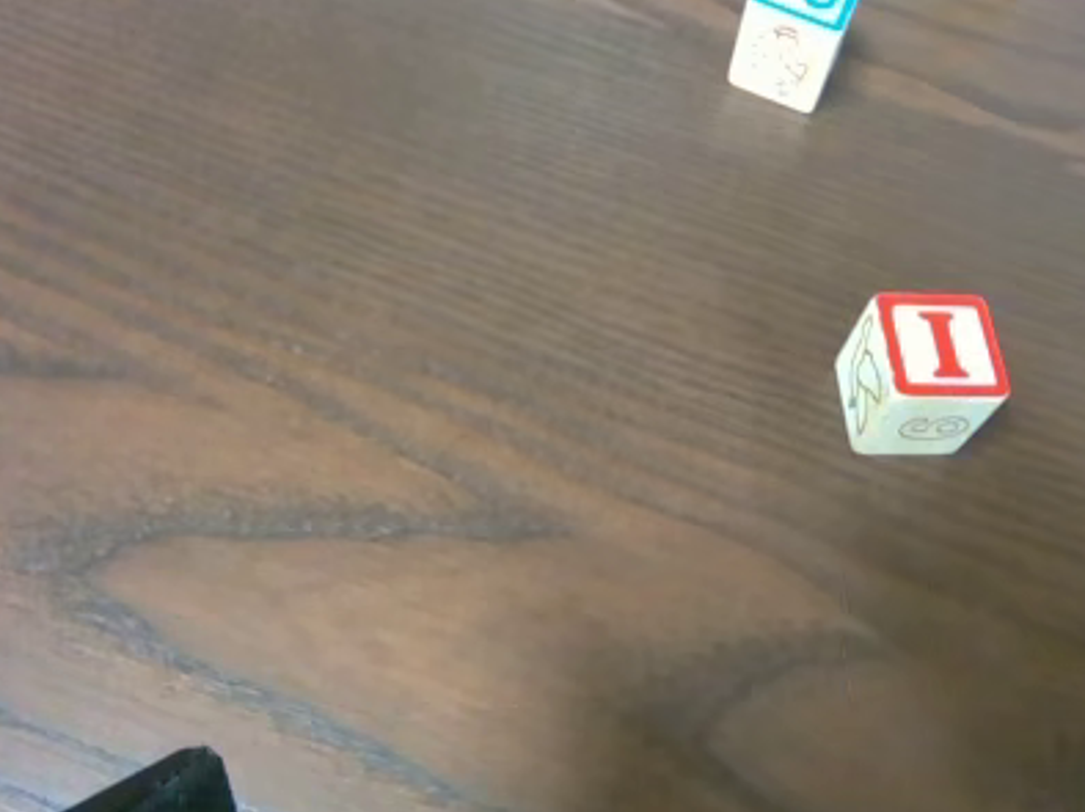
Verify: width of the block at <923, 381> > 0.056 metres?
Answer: No
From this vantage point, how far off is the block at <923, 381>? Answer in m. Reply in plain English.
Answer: Looks like 0.209 metres.
